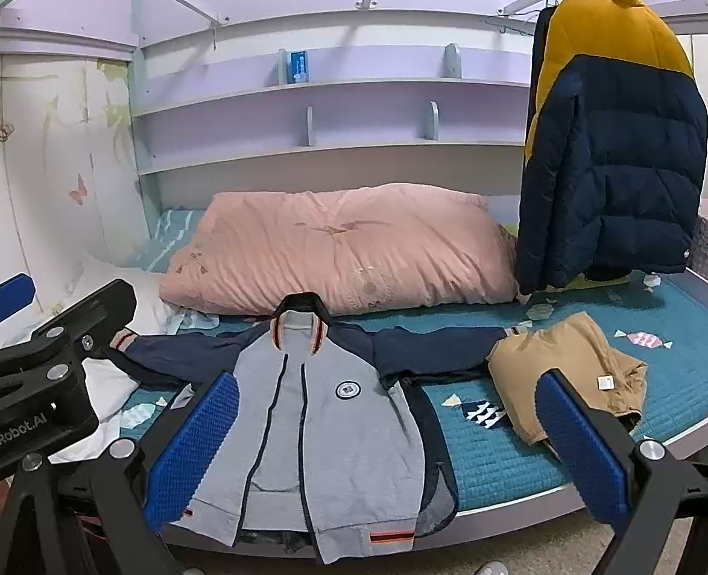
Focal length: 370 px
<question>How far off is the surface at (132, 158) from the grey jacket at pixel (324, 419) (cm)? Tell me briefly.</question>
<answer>approx 129.7 cm</answer>
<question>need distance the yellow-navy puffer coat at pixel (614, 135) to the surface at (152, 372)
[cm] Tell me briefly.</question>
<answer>Looks like 118.1 cm.</answer>
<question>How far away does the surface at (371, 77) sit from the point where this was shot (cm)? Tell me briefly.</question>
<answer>The camera is 116.4 cm from the surface at (371, 77).</answer>
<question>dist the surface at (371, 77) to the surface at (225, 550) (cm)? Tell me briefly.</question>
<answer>Around 139.5 cm.</answer>
